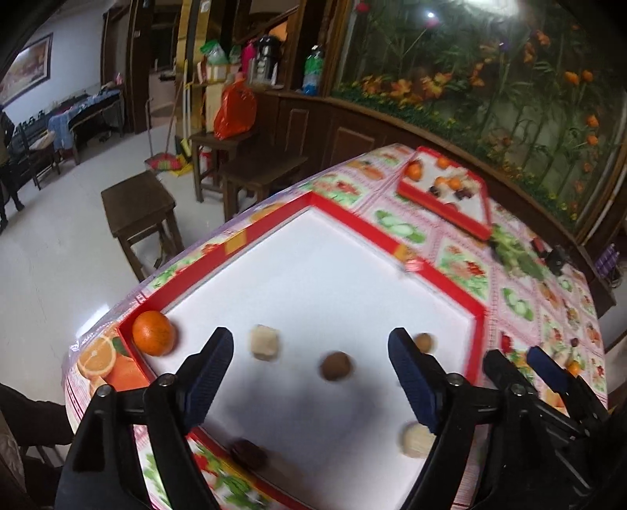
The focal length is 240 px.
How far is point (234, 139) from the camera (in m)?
1.160
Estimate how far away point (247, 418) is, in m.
0.143
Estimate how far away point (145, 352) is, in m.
0.138
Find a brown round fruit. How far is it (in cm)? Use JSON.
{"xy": [336, 366], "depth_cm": 16.2}
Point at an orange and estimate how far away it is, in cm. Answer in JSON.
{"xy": [153, 332], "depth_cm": 13.9}
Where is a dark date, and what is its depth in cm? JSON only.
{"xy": [249, 454], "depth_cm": 11.6}
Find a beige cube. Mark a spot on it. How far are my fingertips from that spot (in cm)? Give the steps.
Where the fingertips would meet: pixel (310, 328), depth ~ 13.1 cm
Beige cube: pixel (265, 342), depth ~ 16.9 cm
Ahead = object depth - fingertip depth = 16.9 - 13.1 = 3.8 cm
Right of the fingertips ~ -3.3 cm
Down from the fingertips ~ 2.2 cm
Distance = sqrt(ahead**2 + right**2 + down**2) = sqrt(3.8**2 + (-3.3)**2 + 2.2**2) = 5.5 cm
